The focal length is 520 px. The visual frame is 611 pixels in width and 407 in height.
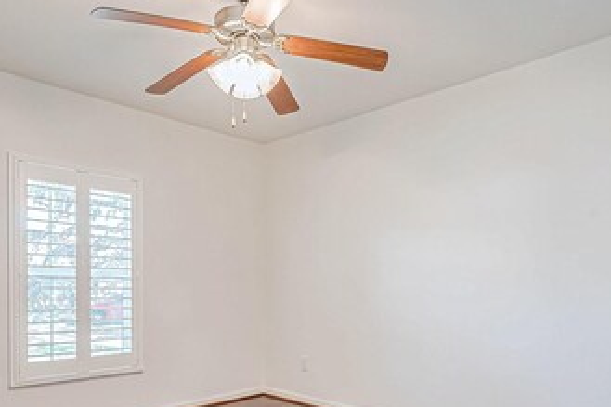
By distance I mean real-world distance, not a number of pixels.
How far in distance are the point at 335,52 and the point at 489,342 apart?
7.16 ft

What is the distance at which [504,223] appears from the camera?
3.39m

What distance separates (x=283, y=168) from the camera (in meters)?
5.09

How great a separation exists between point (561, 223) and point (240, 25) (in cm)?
220

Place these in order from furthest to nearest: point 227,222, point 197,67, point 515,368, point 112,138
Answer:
point 227,222, point 112,138, point 515,368, point 197,67

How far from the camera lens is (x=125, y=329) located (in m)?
3.99

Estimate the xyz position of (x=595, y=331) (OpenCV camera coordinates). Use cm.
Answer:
(168, 75, 292)

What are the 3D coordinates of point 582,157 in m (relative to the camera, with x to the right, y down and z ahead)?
(1.65, -0.27, 3.10)

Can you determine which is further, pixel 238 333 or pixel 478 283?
pixel 238 333

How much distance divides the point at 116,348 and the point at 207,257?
3.71 feet

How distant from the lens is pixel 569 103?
126 inches

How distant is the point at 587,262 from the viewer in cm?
300

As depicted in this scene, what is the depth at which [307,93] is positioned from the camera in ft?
13.0

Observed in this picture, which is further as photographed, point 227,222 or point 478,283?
point 227,222

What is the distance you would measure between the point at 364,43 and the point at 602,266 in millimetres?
1894

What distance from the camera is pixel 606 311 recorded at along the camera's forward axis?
289cm

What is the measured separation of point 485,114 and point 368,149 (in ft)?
3.45

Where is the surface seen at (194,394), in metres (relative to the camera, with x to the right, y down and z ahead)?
(-0.97, 1.68, 4.39)

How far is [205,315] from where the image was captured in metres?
4.58

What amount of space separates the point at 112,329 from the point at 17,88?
1.85 m

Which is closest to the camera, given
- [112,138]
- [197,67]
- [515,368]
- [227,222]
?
[197,67]

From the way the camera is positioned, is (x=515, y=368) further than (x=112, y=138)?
No

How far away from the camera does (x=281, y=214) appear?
5048 mm
